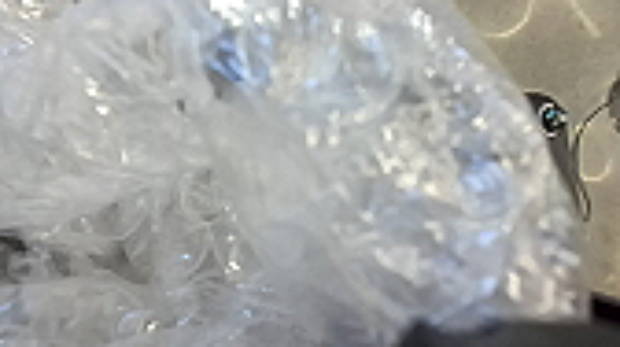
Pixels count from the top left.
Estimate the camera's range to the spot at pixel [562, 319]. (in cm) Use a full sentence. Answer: The range from the camera to the spot at pixel [562, 319] is 8.6 centimeters.
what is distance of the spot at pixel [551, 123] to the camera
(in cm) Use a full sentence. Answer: The distance between the lens and the spot at pixel [551, 123] is 81.5 centimeters.
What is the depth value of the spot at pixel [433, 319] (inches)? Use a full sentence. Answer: The spot at pixel [433, 319] is at a depth of 3.7 inches.
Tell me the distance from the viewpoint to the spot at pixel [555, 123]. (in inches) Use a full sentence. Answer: Along the camera's viewing axis, the spot at pixel [555, 123] is 32.1 inches out.
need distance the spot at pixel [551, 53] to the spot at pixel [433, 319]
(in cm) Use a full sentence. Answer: As the crow flies, the spot at pixel [551, 53] to the spot at pixel [433, 319] is 126.1 centimeters.
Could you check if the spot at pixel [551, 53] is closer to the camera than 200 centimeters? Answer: Yep
